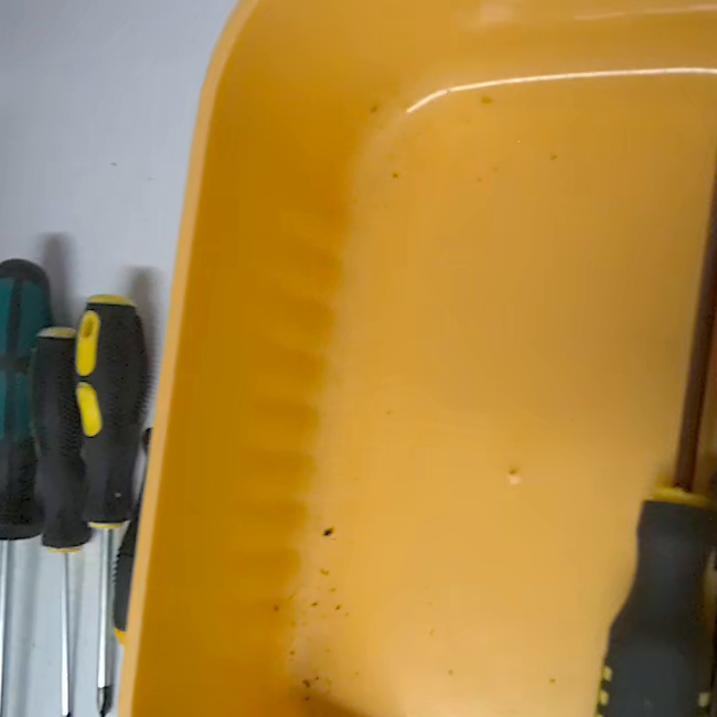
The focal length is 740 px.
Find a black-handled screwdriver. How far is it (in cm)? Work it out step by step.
Pixel: (111, 363)
Edge pixels: (111, 296), (111, 706)
Size in the image = 706 - 296 = 410 px
Real size ≈ 15.2 cm
Depth = focal length × real size / size in the image = 740 × 15.2 / 410 = 27.4 cm
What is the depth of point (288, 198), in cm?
21.3
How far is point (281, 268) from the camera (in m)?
0.217
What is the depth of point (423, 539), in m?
0.229
